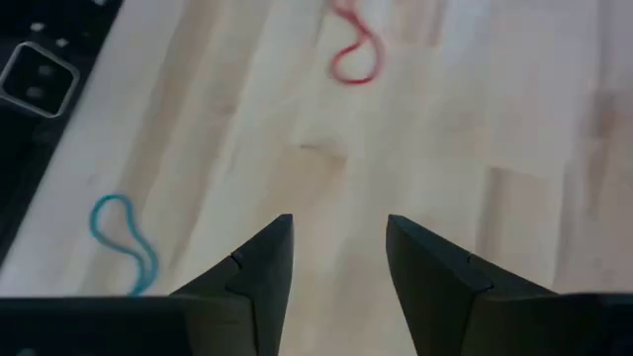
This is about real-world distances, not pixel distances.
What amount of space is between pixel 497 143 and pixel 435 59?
71 mm

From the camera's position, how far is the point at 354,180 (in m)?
0.212

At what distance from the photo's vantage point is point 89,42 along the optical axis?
0.920 feet

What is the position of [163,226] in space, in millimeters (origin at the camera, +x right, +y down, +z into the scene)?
(-106, 35, 225)

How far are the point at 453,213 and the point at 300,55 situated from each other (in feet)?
0.508

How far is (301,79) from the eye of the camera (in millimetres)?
237

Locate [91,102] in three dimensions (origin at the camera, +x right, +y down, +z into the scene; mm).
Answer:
(-185, -61, 264)

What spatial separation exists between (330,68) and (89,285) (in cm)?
22.9

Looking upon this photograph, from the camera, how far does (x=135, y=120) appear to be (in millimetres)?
252

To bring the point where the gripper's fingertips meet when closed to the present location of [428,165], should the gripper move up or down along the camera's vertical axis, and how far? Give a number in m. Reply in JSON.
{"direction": "up", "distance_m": 0.025}

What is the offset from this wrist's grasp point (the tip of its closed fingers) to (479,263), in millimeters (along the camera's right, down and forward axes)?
(27, 1, -36)

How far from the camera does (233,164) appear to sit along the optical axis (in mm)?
229

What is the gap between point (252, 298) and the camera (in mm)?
57

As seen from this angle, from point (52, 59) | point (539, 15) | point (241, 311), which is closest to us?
point (241, 311)

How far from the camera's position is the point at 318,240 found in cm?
20.6

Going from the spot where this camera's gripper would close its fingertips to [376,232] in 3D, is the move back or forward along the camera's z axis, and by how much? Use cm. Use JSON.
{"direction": "forward", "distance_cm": 9.2}

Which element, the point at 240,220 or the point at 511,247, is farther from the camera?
the point at 240,220

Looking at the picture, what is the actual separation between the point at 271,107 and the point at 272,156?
0.124ft

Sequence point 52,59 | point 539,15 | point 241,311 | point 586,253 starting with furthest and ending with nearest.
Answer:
1. point 52,59
2. point 539,15
3. point 586,253
4. point 241,311

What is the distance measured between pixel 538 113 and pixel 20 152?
0.385m

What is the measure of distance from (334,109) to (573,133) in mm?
149

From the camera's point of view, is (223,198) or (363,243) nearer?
(363,243)

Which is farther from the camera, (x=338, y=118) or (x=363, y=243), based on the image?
(x=338, y=118)

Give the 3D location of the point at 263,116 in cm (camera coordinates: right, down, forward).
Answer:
(-3.7, -4.4, 23.4)

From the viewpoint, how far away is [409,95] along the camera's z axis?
0.220 meters

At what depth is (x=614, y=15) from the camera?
210 millimetres

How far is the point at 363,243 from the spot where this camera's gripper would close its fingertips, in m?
0.096
